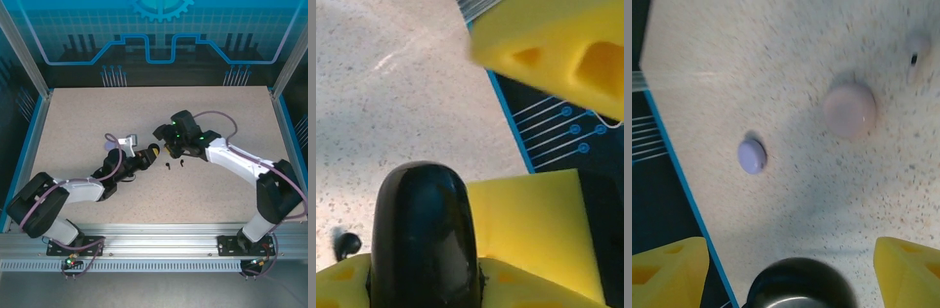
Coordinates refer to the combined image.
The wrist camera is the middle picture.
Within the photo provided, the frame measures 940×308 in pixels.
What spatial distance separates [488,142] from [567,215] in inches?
17.03

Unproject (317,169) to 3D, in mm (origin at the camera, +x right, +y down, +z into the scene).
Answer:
(-109, 11, 261)

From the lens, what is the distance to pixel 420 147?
39.7 cm

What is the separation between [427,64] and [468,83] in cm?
12.1

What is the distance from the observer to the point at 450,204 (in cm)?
7.2

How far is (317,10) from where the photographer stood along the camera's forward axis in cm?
33.7

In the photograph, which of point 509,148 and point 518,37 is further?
point 509,148

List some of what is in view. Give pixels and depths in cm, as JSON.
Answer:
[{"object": "black case", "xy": [423, 268], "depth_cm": 6.3}]

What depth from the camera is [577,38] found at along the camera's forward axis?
0.069 metres

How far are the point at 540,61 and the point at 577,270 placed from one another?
8.1 centimetres

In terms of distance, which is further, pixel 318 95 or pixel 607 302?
pixel 318 95

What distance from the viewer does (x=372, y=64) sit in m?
0.383

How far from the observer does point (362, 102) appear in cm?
34.0

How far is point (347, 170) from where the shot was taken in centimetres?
28.8

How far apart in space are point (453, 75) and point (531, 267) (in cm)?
46.9

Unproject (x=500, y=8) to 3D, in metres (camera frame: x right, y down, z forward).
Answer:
(0.007, -0.032, 0.083)

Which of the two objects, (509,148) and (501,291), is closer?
(501,291)

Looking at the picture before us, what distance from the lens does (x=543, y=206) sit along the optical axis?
144 millimetres
